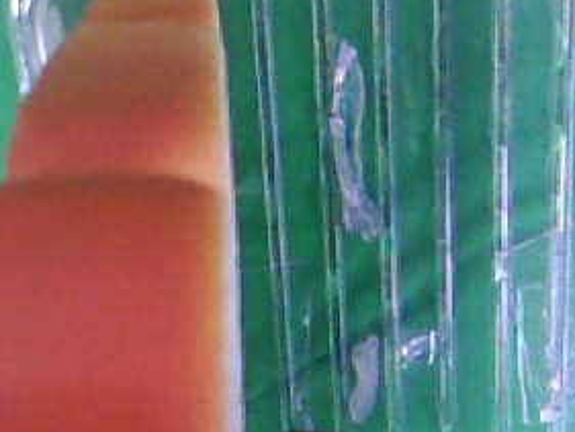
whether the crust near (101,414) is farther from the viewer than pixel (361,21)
No.
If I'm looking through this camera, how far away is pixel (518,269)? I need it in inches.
About 8.3 inches.
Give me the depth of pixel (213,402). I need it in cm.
About 6.7 centimeters.
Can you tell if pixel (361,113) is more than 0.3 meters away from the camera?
No.
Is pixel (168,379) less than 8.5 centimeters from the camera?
Yes.
